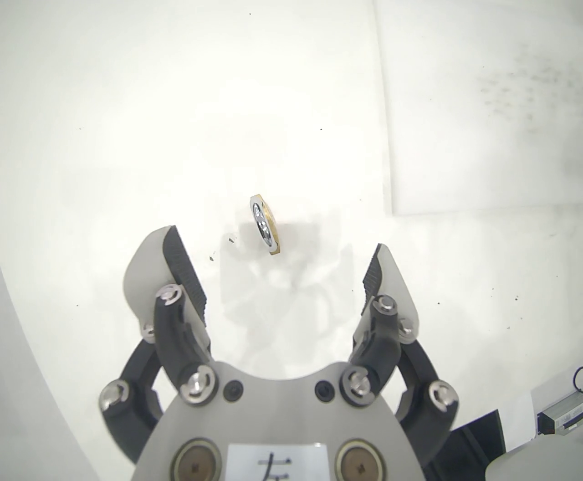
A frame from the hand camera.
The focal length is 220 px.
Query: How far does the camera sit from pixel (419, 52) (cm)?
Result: 17.9 centimeters.
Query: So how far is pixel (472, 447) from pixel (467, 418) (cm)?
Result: 4.1 centimeters.
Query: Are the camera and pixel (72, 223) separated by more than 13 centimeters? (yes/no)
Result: Yes.
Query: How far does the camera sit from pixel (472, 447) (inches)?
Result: 8.1 inches.
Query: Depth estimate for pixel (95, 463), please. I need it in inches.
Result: 8.1 inches.
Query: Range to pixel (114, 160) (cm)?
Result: 18.7 centimeters.
